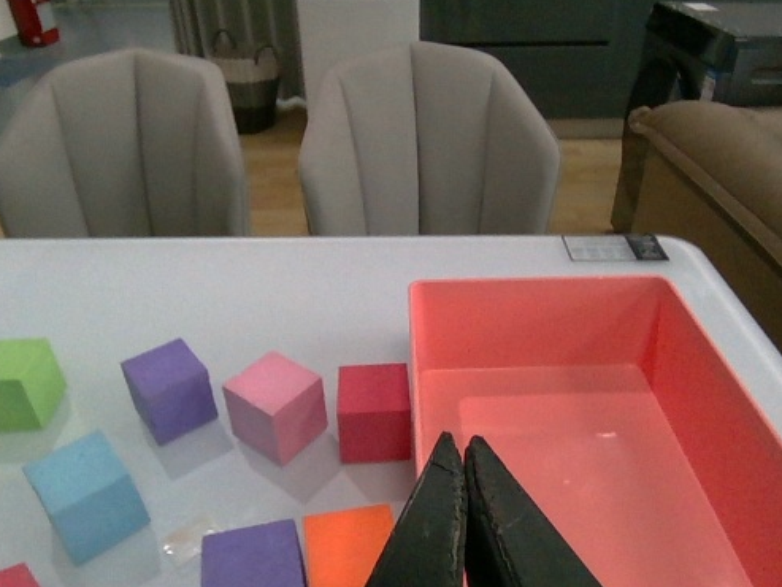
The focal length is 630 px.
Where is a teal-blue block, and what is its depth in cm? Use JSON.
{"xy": [86, 495], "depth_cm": 44.0}
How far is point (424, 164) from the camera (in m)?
1.131
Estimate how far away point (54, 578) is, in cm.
45.7
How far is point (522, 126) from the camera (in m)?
1.073
